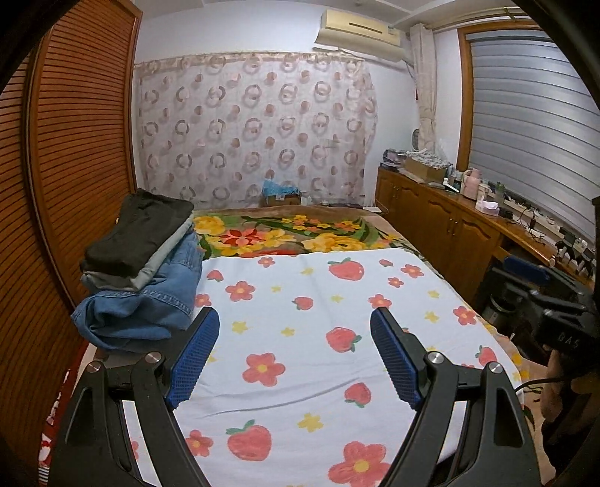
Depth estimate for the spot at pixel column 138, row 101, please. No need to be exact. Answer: 140 cm.
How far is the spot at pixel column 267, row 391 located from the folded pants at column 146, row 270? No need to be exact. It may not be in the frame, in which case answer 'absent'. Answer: 20 cm.
